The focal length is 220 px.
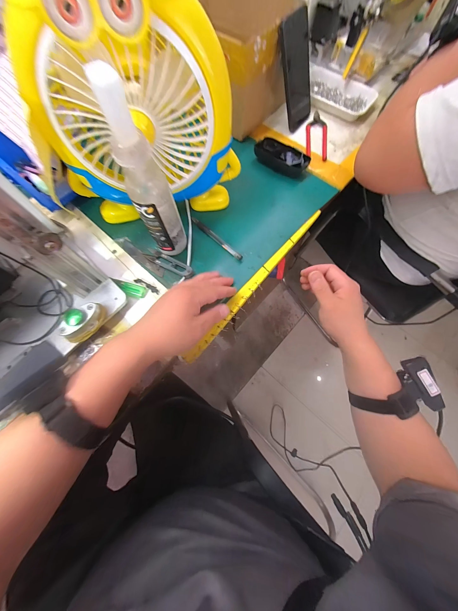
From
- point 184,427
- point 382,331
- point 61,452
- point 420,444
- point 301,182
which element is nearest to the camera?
point 61,452

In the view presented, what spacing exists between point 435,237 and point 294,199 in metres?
0.31

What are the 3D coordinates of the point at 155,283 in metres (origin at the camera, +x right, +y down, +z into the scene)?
(-0.122, -0.037, 0.373)

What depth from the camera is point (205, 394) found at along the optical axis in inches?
40.71

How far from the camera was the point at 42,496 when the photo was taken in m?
0.21

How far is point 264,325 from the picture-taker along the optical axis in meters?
1.11

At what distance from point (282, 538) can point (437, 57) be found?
74.4 cm

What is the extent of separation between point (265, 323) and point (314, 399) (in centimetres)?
39.6

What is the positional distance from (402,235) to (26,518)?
0.74 metres

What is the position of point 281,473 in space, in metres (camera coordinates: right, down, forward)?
(0.194, 0.619, 0.830)

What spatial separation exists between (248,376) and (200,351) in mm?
752

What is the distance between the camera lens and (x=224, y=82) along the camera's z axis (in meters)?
0.28

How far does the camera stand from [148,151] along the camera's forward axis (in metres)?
0.24

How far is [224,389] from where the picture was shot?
1.02 meters

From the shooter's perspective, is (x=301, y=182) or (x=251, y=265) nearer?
(x=251, y=265)

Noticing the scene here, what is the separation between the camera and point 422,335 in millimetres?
1040

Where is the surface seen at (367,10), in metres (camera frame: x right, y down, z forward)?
(0.261, -0.557, 0.425)

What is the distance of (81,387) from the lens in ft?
0.73

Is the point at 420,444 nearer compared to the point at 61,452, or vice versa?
the point at 61,452

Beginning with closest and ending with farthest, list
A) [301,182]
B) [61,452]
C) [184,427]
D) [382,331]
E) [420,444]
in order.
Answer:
1. [61,452]
2. [420,444]
3. [301,182]
4. [184,427]
5. [382,331]

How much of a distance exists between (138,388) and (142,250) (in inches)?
9.00

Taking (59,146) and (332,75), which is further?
(332,75)

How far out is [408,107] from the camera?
322 millimetres
